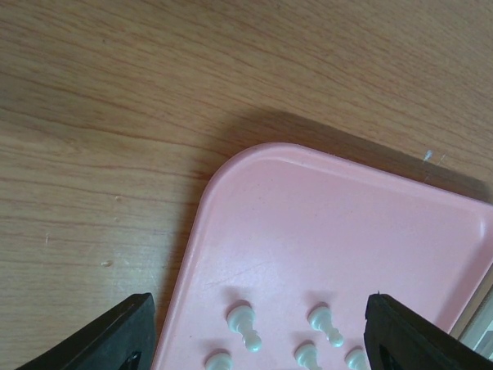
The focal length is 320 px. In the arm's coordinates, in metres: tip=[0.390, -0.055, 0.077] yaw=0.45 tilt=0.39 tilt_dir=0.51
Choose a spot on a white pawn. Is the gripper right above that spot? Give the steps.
White pawn: pixel (320, 318)
Spot straight below the gripper: (211, 224)
Gap right in the image ≈ 0.061 m
Gap up in the image ≈ -0.073 m
Image right, in the arm's axes = (cos(yaw), sin(yaw)) = (cos(0.45), sin(0.45)) = (0.900, 0.435)
Image up, in the arm's axes = (-sin(yaw), cos(yaw)) = (-0.435, 0.900)
Move = gap right × image right + gap up × image up = 0.061 × (0.900, 0.435) + (-0.073) × (-0.435, 0.900) = (0.087, -0.039) m
Target = tip + move = (0.390, -0.055) + (0.087, -0.039) = (0.477, -0.094) m
Distance to move = √(0.087² + (-0.039)²) = 0.095 m
Lined up (within 0.02 m)? 0.095 ≥ 0.02, so no
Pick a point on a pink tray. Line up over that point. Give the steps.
Pink tray: pixel (300, 228)
Spot straight below the gripper: (211, 224)
Gap right in the image ≈ 0.047 m
Gap up in the image ≈ -0.011 m
Image right, in the arm's axes = (cos(yaw), sin(yaw)) = (cos(0.45), sin(0.45)) = (0.900, 0.435)
Image up, in the arm's axes = (-sin(yaw), cos(yaw)) = (-0.435, 0.900)
Move = gap right × image right + gap up × image up = 0.047 × (0.900, 0.435) + (-0.011) × (-0.435, 0.900) = (0.047, 0.011) m
Target = tip + move = (0.390, -0.055) + (0.047, 0.011) = (0.437, -0.044) m
Distance to move = √(0.047² + 0.011²) = 0.048 m
Lined up before the move (within 0.02 m)? 0.048 ≥ 0.02, so no
